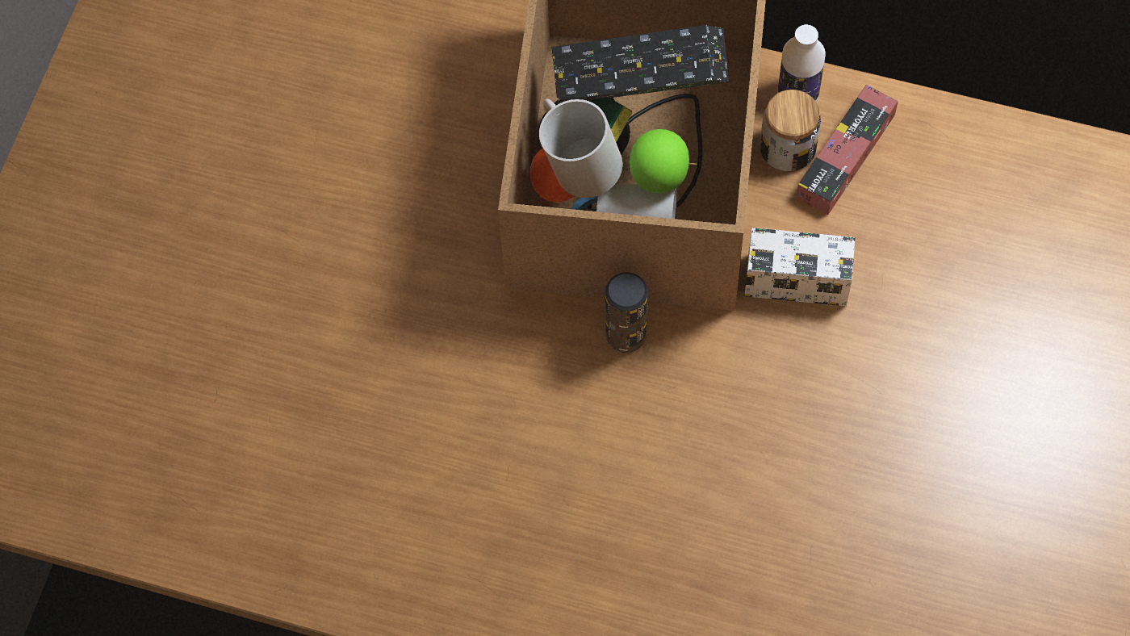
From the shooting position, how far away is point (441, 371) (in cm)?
290.7

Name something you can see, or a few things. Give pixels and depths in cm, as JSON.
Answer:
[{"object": "can", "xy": [626, 311], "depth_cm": 279.8}, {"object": "bottle", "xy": [802, 63], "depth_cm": 295.5}]

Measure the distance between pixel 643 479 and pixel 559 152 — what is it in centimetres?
43.0

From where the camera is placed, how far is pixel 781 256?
2.88 metres

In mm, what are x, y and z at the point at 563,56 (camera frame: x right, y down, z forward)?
(-2, -332, 2868)

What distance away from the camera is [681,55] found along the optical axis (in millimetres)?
2810

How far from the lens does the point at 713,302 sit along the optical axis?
2.92 metres

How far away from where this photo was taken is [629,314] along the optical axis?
2805 millimetres

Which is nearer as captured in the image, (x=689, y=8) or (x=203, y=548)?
(x=203, y=548)

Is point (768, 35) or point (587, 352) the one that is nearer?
point (587, 352)

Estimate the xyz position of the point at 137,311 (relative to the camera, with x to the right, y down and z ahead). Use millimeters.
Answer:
(-558, -8, 2953)

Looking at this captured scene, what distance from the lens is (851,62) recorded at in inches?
141.08

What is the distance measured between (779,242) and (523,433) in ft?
1.34

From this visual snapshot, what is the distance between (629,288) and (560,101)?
0.31 m

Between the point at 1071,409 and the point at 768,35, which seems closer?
the point at 1071,409

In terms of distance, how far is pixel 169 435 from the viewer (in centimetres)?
287.7

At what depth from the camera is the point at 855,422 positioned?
286.5cm

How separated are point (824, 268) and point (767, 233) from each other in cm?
8.7
